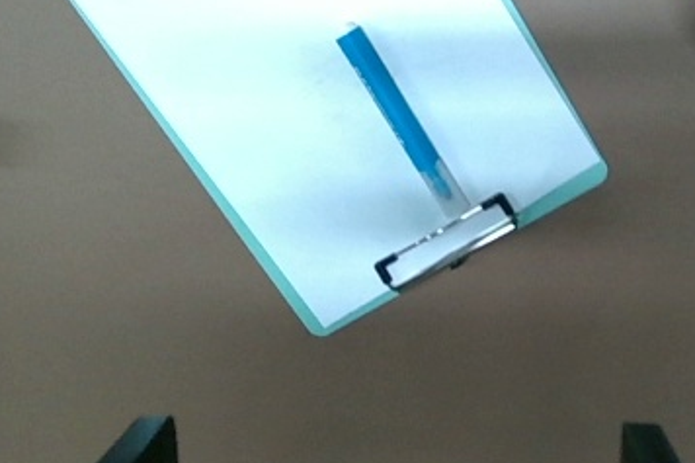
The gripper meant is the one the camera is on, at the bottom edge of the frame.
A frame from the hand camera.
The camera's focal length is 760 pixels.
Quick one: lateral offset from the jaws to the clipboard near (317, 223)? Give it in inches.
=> 2.9 inches left.
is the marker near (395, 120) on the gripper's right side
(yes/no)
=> No.
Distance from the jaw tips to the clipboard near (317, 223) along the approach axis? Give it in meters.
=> 0.317 meters.
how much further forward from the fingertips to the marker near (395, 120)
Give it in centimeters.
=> 29.1 centimeters.
